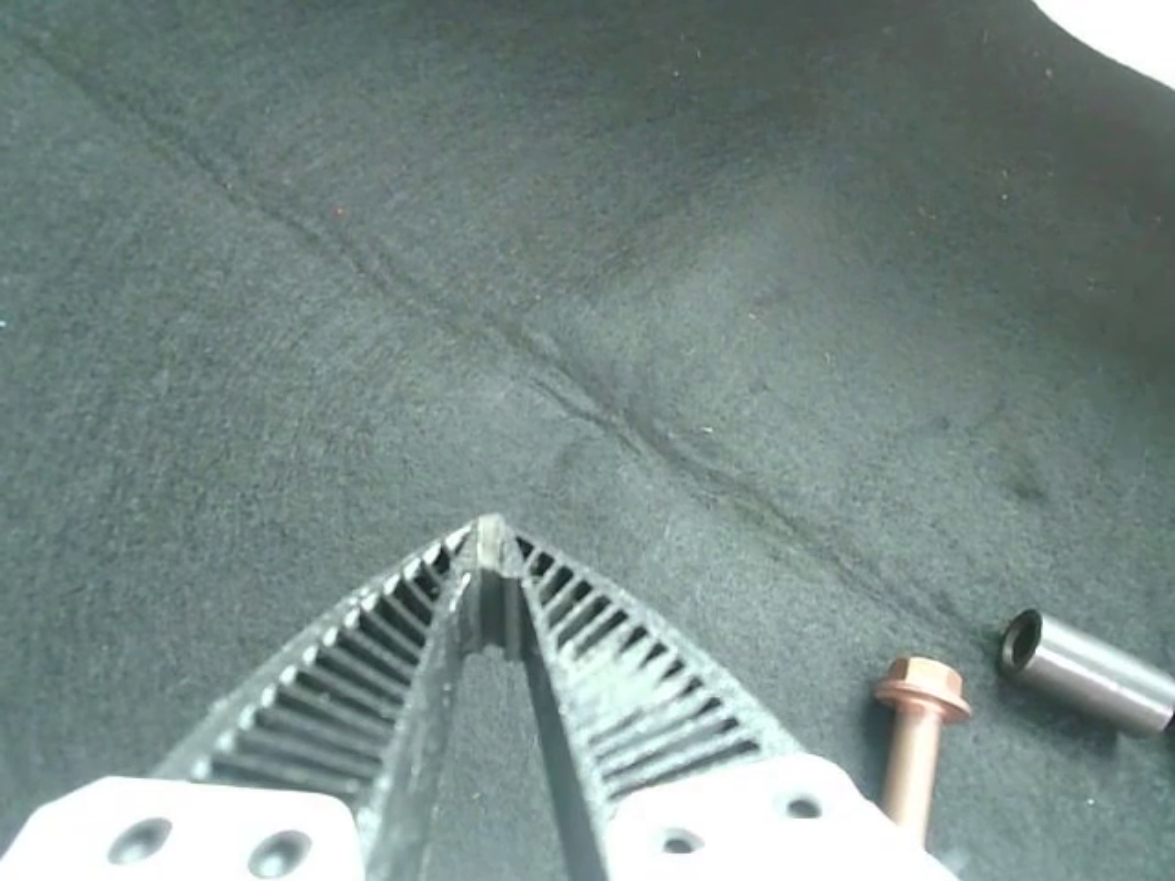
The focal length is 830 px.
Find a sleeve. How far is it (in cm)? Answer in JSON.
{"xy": [1084, 674], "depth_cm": 19.5}
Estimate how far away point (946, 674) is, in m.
0.192
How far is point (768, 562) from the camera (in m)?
0.211
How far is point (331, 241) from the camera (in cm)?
23.6
